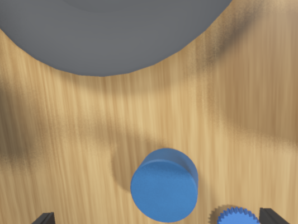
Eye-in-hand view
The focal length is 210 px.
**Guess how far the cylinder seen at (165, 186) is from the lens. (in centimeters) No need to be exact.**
About 15 cm from the camera.

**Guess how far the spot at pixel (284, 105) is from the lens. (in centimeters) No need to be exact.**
About 15 cm from the camera.

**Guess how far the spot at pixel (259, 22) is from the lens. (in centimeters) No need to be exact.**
About 14 cm from the camera.

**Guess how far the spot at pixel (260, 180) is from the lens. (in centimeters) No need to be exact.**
About 16 cm from the camera.

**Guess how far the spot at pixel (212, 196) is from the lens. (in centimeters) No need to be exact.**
About 17 cm from the camera.

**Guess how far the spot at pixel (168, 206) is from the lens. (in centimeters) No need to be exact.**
About 15 cm from the camera.

